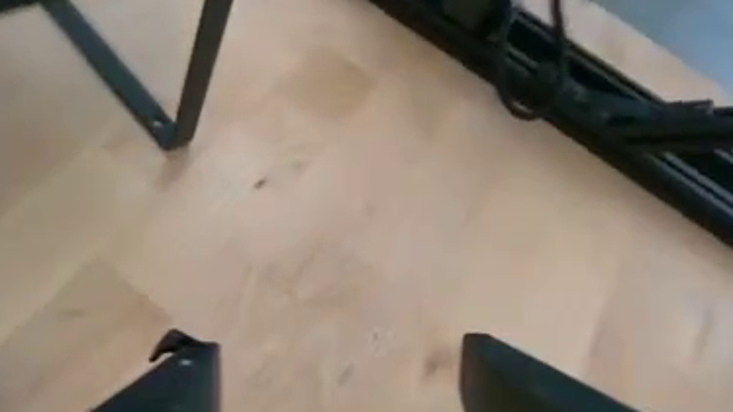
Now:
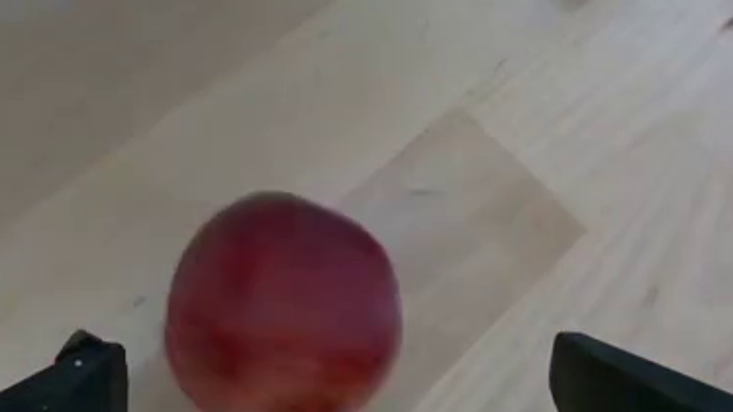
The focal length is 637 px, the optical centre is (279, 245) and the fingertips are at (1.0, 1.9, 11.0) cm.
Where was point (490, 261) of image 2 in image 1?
[119, 346]
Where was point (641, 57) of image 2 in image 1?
[207, 212]
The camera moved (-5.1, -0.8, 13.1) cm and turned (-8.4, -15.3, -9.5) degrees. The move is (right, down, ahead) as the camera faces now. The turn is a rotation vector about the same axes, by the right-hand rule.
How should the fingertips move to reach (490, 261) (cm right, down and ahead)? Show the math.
Same point in image 1: (119, 346)
Lens distortion: small
Corrected for the turn = (119, 346) rotated by (8.4, 15.3, 9.5) degrees = (286, 237)
Disparity in x = 286 - 490 = -204 px
Pixels from centre = 286 - 279 = 7 px
Depth = (focal length * move right - pixels from centre * move ahead) / disparity = (637 * (-5.1) - 7 * 13.1) / (-204) = (-3248.7 - 91.7) / (-204) = -3340.4 / (-204) = 16.4 cm
Right of the camera = (x - centre x) * depth / focal length = (490 - 279) * 16.4 / 637 = 5.4 cm
Down from the camera = (y - centre y) * depth / focal length = (261 - 245) * 16.4 / 637 = 0.4 cm
Offset = (right, down, depth) - fingertips = (5.4, 0.4, 16.4) - (1.0, 1.9, 11.0) = (4.4, -1.5, 5.4) cm
Between the fingers? no
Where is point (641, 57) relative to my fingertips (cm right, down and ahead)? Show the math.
Same point in image 1: (207, 212)
Lens distortion: small
Corrected for the turn = (207, 212) rotated by (8.4, 15.3, 9.5) degrees = (393, 119)
Disparity in x = 393 - 641 = -248 px
Pixels from centre = 393 - 279 = 114 px
Depth = (focal length * move right - pixels from centre * move ahead) / disparity = (637 * (-5.1) - 114 * 13.1) / (-248) = (-3248.7 - 1493.4) / (-248) = -4742.1 / (-248) = 19.1 cm
Right of the camera ~ 11.0 cm
Down from the camera ~ -5.7 cm
Offset = (right, down, depth) - fingertips = (11.0, -5.7, 19.1) - (1.0, 1.9, 11.0) = (10.0, -7.6, 8.1) cm
Between the fingers? no
